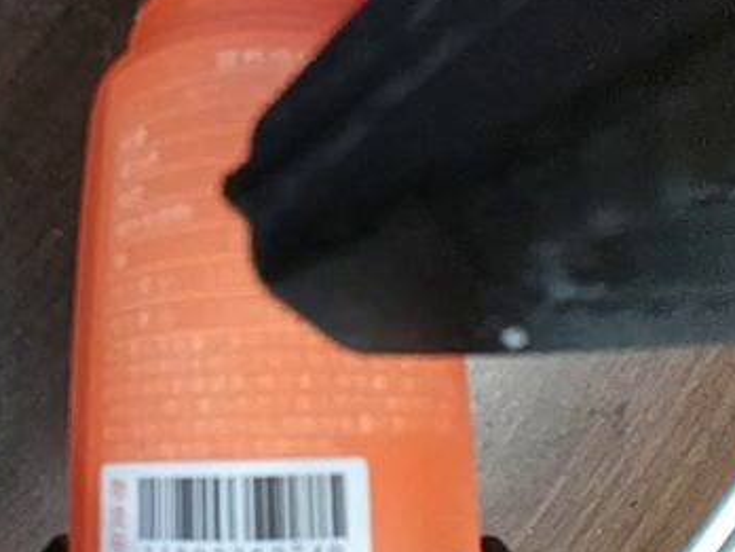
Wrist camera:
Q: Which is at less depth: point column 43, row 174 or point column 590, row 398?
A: point column 43, row 174
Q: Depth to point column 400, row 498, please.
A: roughly 2.8 in
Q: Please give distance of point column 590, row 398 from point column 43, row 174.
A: roughly 5.7 in
